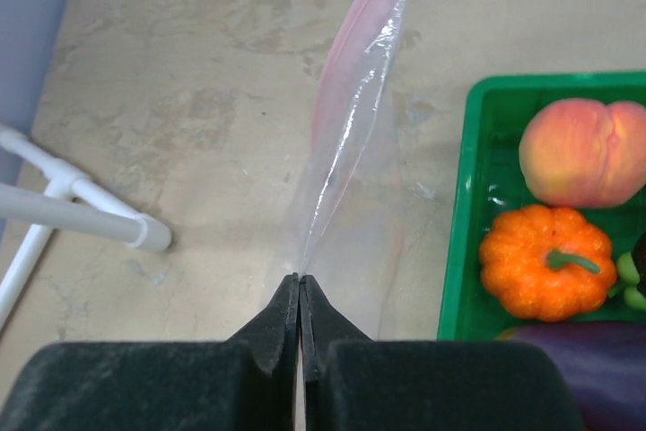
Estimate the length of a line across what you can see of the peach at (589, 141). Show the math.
Physical span ≈ 7.0 cm
Edge pixels: (586, 207), (592, 99)
Span in the image = √((592 - 586)² + (207 - 99)²) = 108 px
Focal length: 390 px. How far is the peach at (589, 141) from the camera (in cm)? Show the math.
Distance = focal length · physical span / span in the image = 390 · 7.0 / 108 = 25.3 cm
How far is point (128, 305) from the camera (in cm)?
45.9
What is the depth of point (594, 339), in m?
0.23
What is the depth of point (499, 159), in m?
0.33
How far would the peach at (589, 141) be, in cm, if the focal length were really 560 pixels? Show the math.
Distance = focal length · physical span / span in the image = 560 · 7.0 / 108 = 36.3 cm
